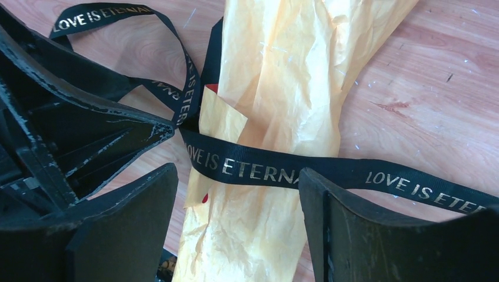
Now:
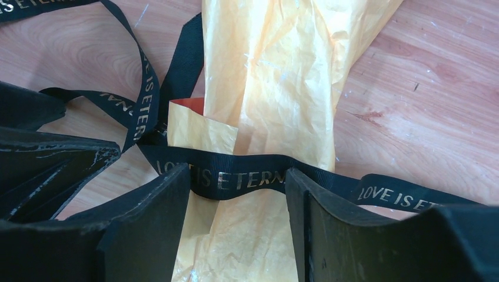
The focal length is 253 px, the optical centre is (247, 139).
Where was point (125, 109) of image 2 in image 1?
[169, 93]
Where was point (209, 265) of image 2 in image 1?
[221, 225]
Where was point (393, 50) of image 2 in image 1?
[425, 40]
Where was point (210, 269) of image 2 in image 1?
[222, 229]
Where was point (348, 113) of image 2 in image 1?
[371, 102]
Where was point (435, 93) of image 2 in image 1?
[473, 84]
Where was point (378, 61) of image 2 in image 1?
[406, 52]
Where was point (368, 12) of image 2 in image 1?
[377, 0]
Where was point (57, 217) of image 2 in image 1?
[114, 179]
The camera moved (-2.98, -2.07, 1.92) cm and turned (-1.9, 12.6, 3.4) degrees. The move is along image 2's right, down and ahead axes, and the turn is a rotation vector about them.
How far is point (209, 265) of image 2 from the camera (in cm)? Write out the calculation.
Match in image 1: (221, 225)
Lens distortion: small
Without the rotation = (221, 225) rotated by (1.9, -12.6, -3.4) degrees = (168, 223)
Disparity in y = 223 - 265 = -42 px
Pixels from centre = 223 - 139 = 84 px
Depth = (focal length * move down - pixels from centre * move ahead) / disparity = (253 * (-2.07) - 84 * 1.92) / (-42) = (-523.71 - 161.28) / (-42) = -684.99 / (-42) = 16.3 cm
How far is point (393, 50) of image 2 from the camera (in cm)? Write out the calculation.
Match in image 1: (425, 40)
Lens distortion: small
Without the rotation = (425, 40) rotated by (1.9, -12.6, -3.4) degrees = (348, 34)
Disparity in x = 348 - 393 = -45 px
Pixels from centre = 348 - 247 = 101 px
Depth = (focal length * move right - pixels from centre * move ahead) / disparity = (253 * (-2.98) - 101 * 1.92) / (-45) = (-753.94 - 193.92) / (-45) = -947.86 / (-45) = 21.1 cm
